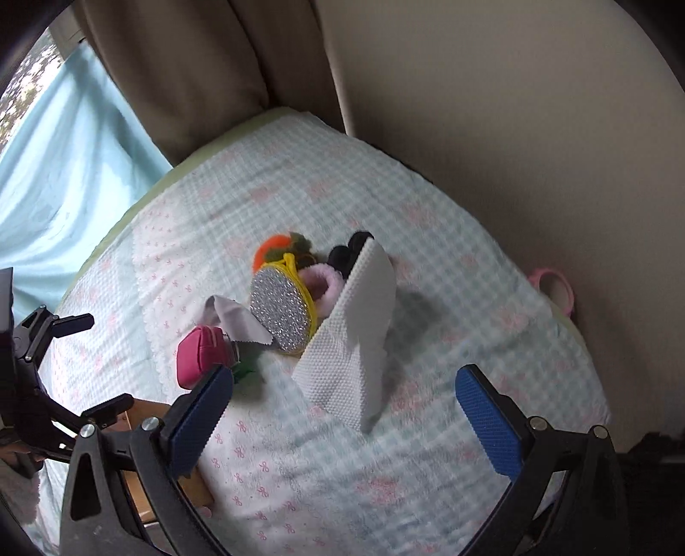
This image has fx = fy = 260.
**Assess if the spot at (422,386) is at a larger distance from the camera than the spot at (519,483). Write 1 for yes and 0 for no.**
1

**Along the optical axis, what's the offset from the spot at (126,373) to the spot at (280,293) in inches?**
I'd say -2.8 in.

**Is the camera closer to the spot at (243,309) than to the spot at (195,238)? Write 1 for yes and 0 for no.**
1

